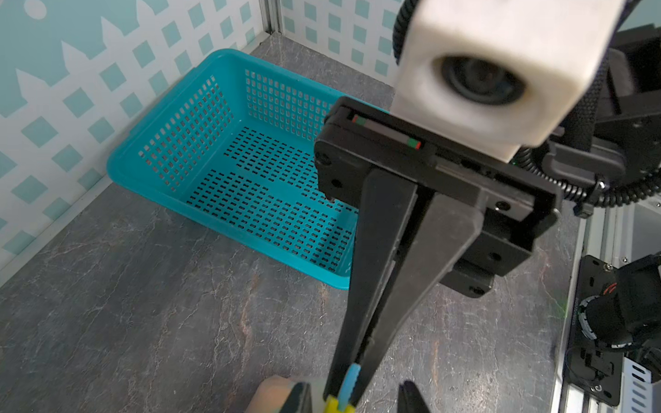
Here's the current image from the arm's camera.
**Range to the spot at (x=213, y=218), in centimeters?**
37.3cm.

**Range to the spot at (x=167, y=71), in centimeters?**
58.0cm.

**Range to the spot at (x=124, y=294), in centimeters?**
43.3cm.

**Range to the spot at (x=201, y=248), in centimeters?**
46.8cm.

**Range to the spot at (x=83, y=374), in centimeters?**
38.6cm.

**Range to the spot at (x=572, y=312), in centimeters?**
43.4cm.

